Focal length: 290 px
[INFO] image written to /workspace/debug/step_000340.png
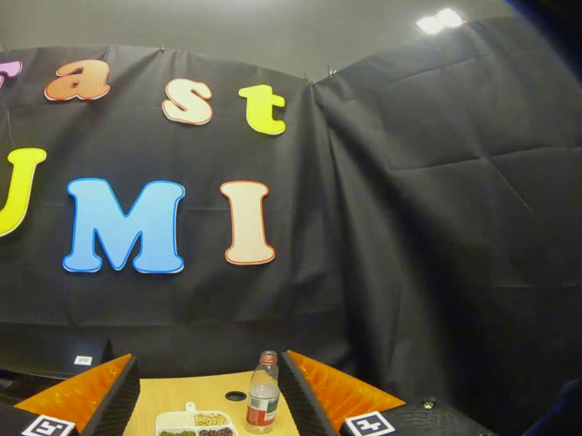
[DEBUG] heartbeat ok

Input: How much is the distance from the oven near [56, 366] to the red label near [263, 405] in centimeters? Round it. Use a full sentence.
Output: The Euclidean distance from the oven near [56, 366] to the red label near [263, 405] measures 37 cm.
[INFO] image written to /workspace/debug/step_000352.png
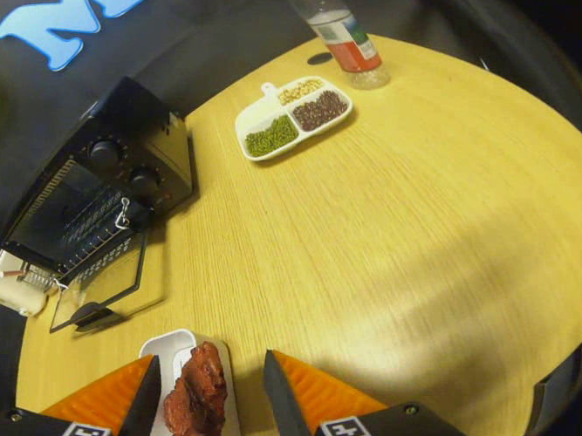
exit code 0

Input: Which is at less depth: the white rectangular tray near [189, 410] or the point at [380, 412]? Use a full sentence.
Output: From the camera's viewpoint, the closer of the white rectangular tray near [189, 410] and the point at [380, 412] is the point at [380, 412].
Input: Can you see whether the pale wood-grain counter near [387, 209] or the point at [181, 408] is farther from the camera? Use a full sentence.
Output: In this photo, of the pale wood-grain counter near [387, 209] and the point at [181, 408], the more distant one is the pale wood-grain counter near [387, 209].
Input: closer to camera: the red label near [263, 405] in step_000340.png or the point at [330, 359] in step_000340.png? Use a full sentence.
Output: Checking the red label near [263, 405] in step_000340.png against the point at [330, 359] in step_000340.png, the one with less depth is the red label near [263, 405] in step_000340.png.
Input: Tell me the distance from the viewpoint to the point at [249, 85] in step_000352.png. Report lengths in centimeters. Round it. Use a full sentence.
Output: From where the picture was taken, the point at [249, 85] in step_000352.png is about 51 cm away.
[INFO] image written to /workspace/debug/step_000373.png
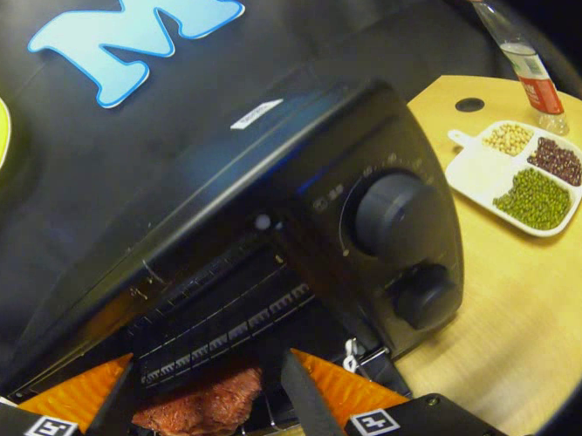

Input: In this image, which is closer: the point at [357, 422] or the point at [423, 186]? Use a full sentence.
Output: Of the point at [357, 422] and the point at [423, 186], the shallower in depth is the point at [357, 422].
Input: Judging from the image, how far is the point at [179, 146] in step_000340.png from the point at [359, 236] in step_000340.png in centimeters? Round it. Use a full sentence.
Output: distance from the point at [179, 146] in step_000340.png to the point at [359, 236] in step_000340.png is roughly 67 cm
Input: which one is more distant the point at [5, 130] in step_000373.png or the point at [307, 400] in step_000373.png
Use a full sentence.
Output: Of the point at [5, 130] in step_000373.png and the point at [307, 400] in step_000373.png, the one sitting further away is the point at [5, 130] in step_000373.png.
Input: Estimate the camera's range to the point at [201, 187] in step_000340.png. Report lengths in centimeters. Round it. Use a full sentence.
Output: Relative to the camera, the point at [201, 187] in step_000340.png sits at a depth of 80 cm.
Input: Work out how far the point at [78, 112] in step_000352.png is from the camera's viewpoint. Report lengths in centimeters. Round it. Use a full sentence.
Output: Looking through the camera, the point at [78, 112] in step_000352.png is about 50 cm away.
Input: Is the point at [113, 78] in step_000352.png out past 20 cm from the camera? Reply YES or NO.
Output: YES
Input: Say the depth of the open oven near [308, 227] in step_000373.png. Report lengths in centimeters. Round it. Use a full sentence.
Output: Looking through the camera, the open oven near [308, 227] in step_000373.png is about 10 cm away.
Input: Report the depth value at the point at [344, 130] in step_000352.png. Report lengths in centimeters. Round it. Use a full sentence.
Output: The point at [344, 130] in step_000352.png is at a depth of 30 cm.
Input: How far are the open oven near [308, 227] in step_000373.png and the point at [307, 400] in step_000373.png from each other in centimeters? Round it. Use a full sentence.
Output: In the real scene, the open oven near [308, 227] in step_000373.png and the point at [307, 400] in step_000373.png are separated by 8 cm, point to point.
